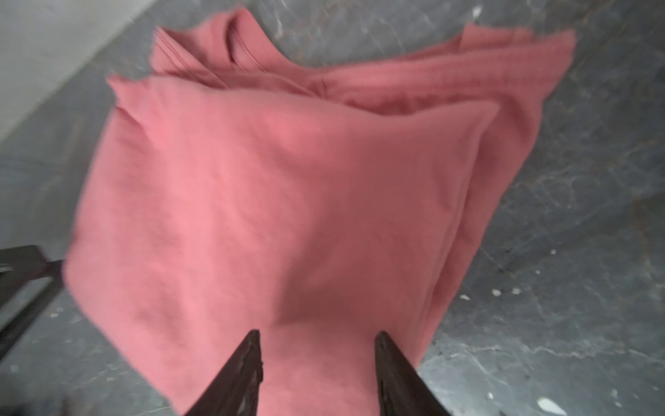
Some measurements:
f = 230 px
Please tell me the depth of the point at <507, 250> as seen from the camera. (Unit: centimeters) The depth is 11.0 centimeters.
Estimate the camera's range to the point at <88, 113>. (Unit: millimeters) Looks like 272 millimeters.
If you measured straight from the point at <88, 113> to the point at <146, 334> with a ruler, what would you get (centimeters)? Around 27.3 centimeters.
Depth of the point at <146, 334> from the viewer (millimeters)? Depth: 143 millimeters.
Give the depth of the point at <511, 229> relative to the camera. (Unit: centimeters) Its depth is about 11.0 centimeters.
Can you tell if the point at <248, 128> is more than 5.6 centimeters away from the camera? Yes
